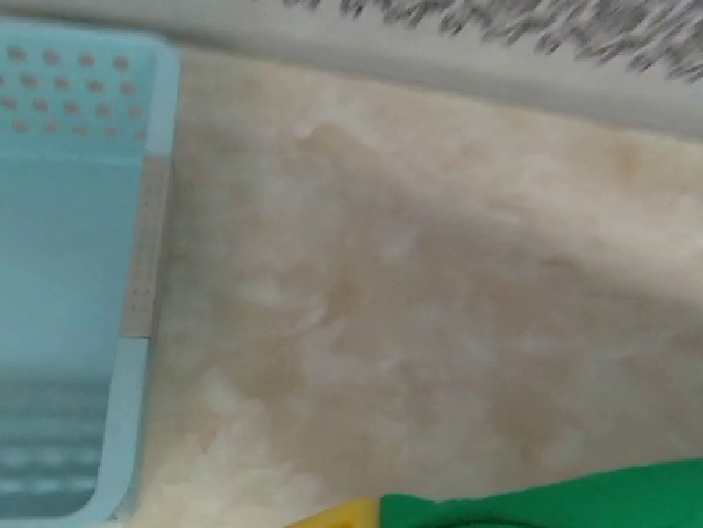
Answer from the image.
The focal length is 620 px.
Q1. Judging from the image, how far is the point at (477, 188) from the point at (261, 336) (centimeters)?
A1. 15.6 cm

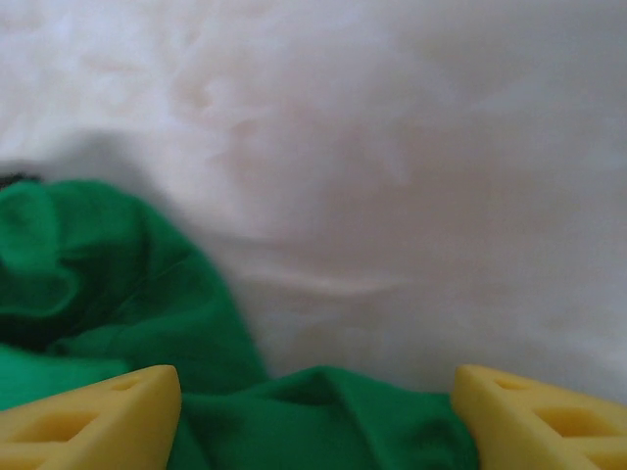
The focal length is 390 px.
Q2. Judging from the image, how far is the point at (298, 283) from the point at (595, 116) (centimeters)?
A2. 10.0 cm

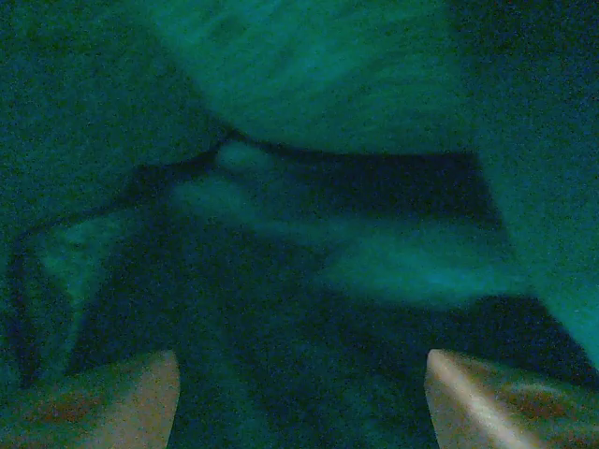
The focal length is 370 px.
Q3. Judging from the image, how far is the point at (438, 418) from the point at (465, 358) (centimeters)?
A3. 1.6 cm

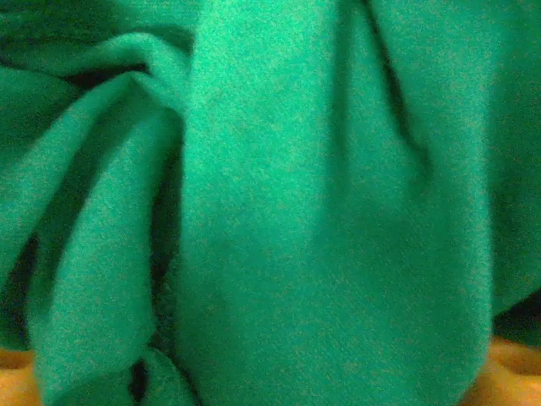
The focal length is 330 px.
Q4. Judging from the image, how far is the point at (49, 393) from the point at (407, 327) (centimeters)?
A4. 7.0 cm

